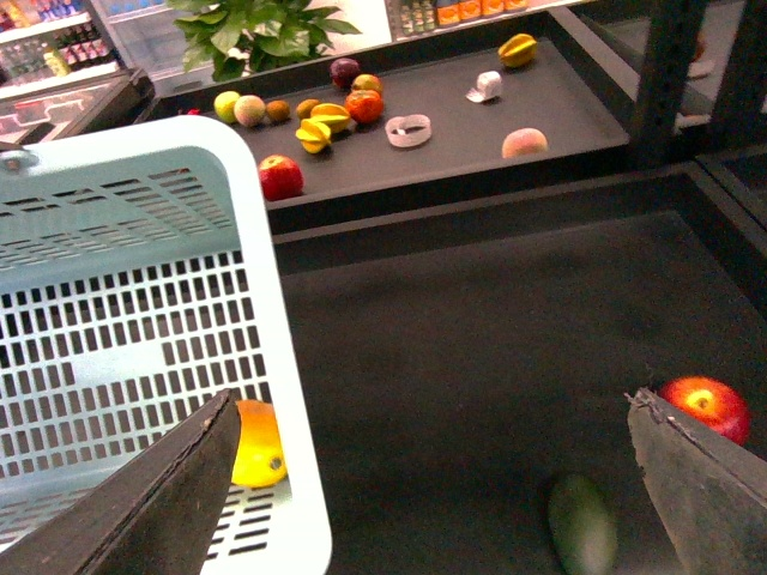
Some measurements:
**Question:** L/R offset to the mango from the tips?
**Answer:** Looks like 10.7 cm left.

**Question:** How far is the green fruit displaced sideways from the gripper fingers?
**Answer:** Close to 17.2 cm right.

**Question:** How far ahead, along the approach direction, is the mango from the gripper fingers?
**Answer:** Roughly 18.3 cm ahead of the tips.

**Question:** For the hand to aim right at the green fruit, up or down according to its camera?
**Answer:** I'd say down.

